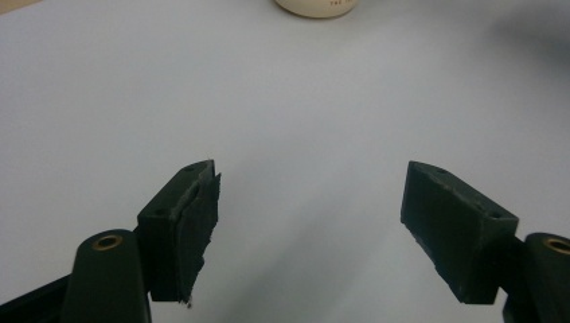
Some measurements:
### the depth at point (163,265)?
The camera is 6.9 centimeters from point (163,265).

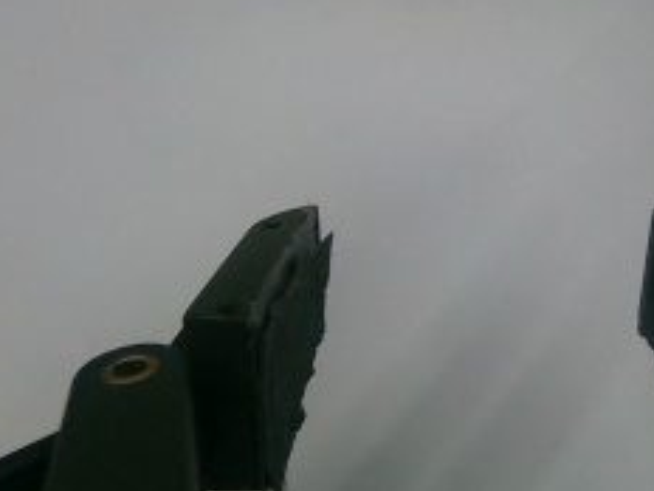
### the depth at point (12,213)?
The camera is 22.1 centimeters from point (12,213).

